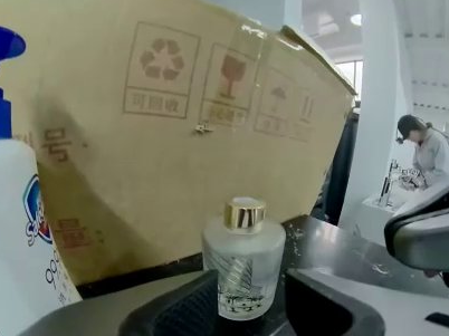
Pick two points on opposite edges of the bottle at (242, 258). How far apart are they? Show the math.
True span ≈ 5.6 cm
Edges: (203, 258), (282, 258)
Apparent span = 282 − 203 = 79 px
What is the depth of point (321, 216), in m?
1.118
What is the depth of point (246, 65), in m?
0.135
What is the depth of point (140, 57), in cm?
8.9
